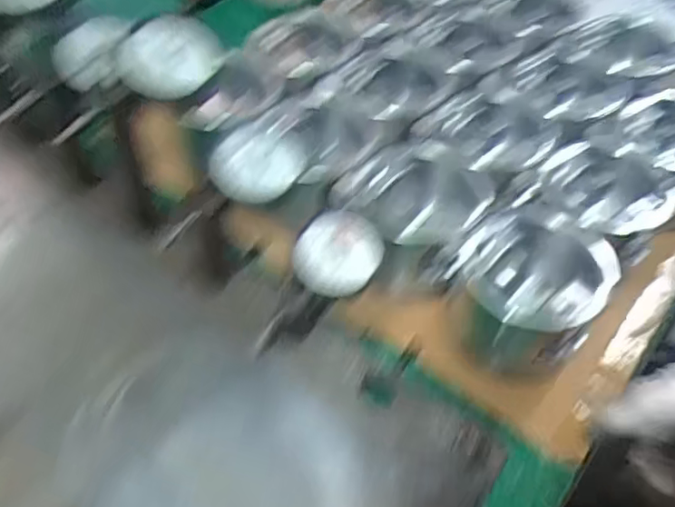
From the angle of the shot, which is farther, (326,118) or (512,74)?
(512,74)

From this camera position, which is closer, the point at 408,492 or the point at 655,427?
the point at 408,492

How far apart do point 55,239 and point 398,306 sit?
284 mm

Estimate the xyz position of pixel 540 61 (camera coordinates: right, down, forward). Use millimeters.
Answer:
(236, -223, 680)

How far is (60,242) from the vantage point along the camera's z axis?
39.0 cm

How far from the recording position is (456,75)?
664 mm

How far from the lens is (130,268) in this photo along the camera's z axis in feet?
1.239

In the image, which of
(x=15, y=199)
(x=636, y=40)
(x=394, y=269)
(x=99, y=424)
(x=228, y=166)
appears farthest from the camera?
(x=636, y=40)

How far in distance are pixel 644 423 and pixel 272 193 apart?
27.2 cm

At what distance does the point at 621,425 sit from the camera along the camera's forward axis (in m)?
0.374

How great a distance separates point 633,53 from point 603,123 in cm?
24.4

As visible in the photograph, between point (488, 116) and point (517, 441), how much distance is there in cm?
33.5

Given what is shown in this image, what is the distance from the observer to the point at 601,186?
587 millimetres

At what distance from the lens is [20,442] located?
0.305 metres

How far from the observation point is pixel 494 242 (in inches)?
19.05

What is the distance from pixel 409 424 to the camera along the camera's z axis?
0.334 meters

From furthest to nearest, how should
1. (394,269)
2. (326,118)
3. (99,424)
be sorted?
1. (326,118)
2. (394,269)
3. (99,424)

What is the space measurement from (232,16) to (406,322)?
64.1 centimetres

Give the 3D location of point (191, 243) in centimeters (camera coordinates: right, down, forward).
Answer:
(-9.3, -0.6, 37.3)

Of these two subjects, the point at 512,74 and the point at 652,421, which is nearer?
the point at 652,421

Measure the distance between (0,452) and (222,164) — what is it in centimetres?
19.1

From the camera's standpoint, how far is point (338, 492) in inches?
12.35

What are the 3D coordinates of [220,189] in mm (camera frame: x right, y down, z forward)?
(-66, -36, 329)
